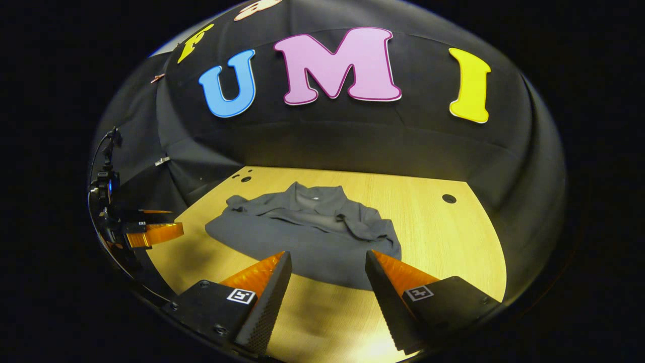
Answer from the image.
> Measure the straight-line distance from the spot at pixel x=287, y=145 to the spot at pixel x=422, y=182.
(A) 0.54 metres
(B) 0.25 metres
(A) 0.54 metres
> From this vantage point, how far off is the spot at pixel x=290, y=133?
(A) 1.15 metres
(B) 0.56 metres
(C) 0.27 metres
(B) 0.56 metres
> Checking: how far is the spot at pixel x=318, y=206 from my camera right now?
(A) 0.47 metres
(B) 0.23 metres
(A) 0.47 metres
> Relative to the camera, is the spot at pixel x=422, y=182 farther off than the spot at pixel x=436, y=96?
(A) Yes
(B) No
(A) Yes
